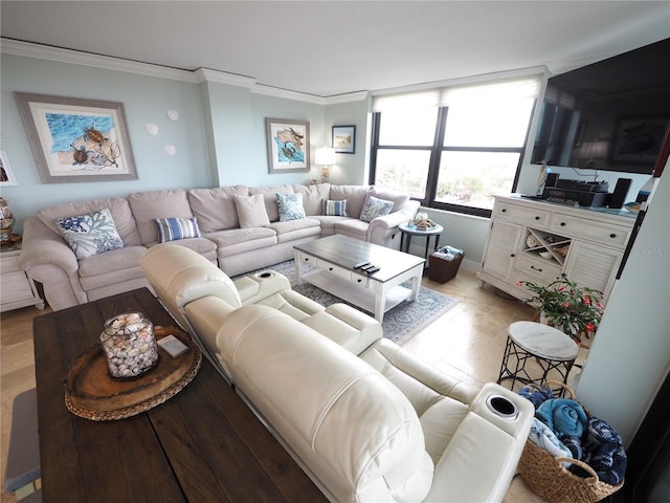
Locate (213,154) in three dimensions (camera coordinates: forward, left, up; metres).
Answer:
(3.70, 1.61, 1.27)

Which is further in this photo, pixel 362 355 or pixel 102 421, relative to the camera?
pixel 362 355

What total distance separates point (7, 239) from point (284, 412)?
338 cm

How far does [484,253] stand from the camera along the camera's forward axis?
3.02 meters

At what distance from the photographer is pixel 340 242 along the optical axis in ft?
10.1

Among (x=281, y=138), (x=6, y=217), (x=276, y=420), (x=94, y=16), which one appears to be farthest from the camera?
(x=281, y=138)

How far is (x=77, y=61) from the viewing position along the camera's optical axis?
2.71 m

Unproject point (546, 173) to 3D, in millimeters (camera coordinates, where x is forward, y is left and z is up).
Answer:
(2777, -2097, 772)

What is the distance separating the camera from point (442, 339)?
2.30 meters

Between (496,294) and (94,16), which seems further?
(496,294)

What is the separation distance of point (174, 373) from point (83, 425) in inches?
8.5

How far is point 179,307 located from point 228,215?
8.85 feet

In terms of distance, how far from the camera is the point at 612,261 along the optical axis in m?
2.04

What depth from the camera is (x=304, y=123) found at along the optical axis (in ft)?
15.2

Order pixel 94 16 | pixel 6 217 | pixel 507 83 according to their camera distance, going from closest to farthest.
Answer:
pixel 94 16, pixel 6 217, pixel 507 83

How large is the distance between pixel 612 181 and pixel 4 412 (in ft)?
15.2

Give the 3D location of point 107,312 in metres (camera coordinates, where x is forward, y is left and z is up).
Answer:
(1.21, 0.98, -0.26)

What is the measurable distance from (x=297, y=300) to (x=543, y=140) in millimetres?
2699

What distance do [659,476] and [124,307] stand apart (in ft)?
7.22

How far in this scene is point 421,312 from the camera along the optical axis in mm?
2629

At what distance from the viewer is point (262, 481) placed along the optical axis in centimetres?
60

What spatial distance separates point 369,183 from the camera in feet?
15.7

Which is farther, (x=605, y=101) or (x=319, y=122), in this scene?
(x=319, y=122)
